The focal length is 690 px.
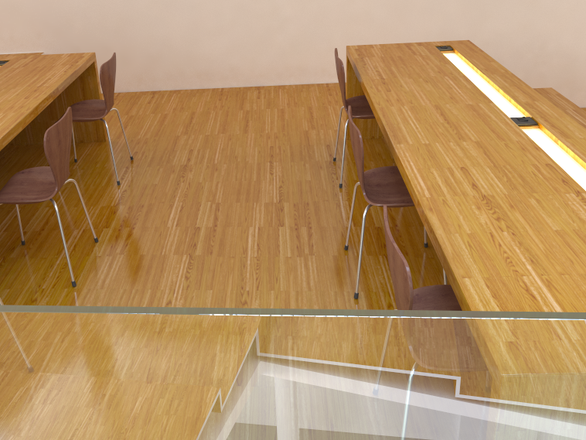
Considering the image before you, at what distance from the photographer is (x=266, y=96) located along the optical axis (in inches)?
217

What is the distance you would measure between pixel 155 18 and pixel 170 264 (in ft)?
10.3

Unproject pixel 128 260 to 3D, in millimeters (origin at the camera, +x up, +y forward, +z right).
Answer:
(-188, 3108, -752)

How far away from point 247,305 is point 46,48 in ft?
12.6

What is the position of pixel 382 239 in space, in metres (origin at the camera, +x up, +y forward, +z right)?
(-0.09, 3.23, 0.42)

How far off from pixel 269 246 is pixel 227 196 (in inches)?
25.3

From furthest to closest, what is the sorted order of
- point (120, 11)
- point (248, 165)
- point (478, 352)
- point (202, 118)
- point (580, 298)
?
1. point (120, 11)
2. point (202, 118)
3. point (248, 165)
4. point (580, 298)
5. point (478, 352)

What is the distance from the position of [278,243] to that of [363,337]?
191 cm

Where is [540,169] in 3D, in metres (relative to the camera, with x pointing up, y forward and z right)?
(0.17, 2.36, 0.83)

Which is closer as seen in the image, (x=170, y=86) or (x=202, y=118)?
(x=202, y=118)

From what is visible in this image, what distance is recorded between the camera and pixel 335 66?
5.75m

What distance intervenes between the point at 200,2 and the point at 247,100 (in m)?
0.91

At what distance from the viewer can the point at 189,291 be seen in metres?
2.86

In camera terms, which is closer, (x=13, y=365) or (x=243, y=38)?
(x=13, y=365)

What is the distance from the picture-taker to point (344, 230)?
333 centimetres

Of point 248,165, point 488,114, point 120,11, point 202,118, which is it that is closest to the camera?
point 488,114

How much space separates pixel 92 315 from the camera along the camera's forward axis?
1341 mm

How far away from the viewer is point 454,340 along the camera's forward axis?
1320mm

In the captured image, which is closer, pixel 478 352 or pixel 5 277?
pixel 478 352

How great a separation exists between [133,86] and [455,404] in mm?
4936

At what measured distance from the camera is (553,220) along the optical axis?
2015 millimetres

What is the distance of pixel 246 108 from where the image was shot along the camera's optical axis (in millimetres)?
5216

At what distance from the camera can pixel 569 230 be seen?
6.43ft
